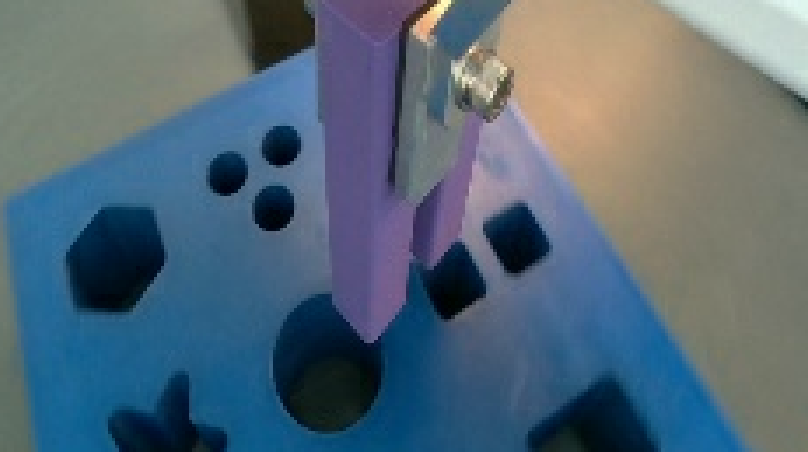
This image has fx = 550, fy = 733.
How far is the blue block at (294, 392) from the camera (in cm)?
20.8
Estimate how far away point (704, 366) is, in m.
0.263
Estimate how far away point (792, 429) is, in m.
0.251
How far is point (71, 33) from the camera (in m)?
0.358
